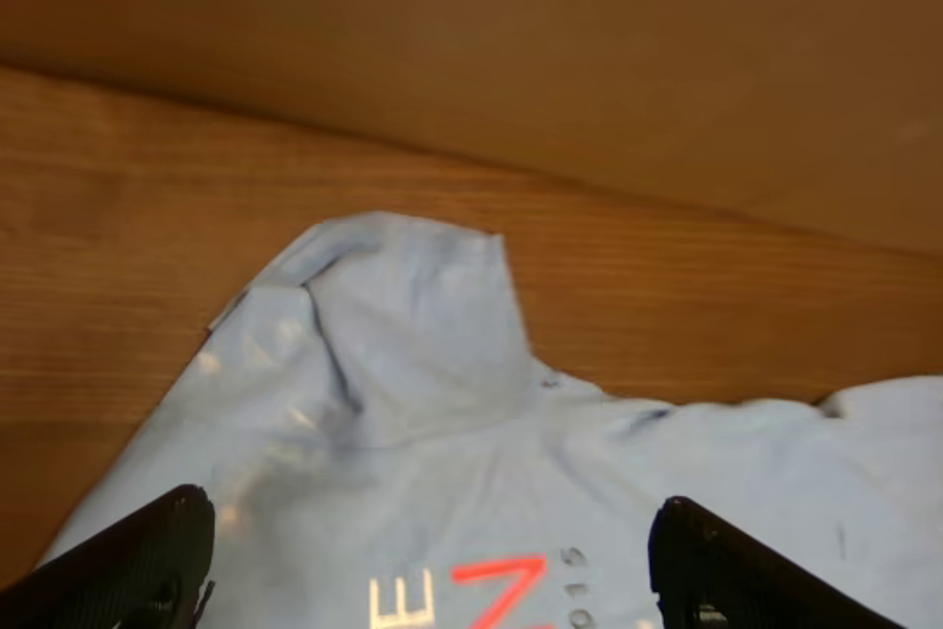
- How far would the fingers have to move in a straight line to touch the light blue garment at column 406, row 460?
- About 20.3 cm from the light blue garment.
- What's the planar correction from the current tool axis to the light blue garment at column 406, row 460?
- Go 1.5 cm to the left and 12.4 cm down.
